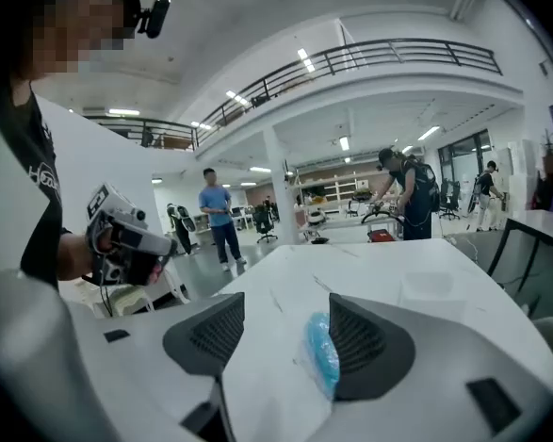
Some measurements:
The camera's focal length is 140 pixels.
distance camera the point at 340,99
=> 66.5 in
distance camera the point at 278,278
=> 15.6 in
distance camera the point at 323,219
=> 98.8 in
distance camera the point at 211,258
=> 125.4 in
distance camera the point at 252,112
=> 92.6 in
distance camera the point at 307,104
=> 76.2 in
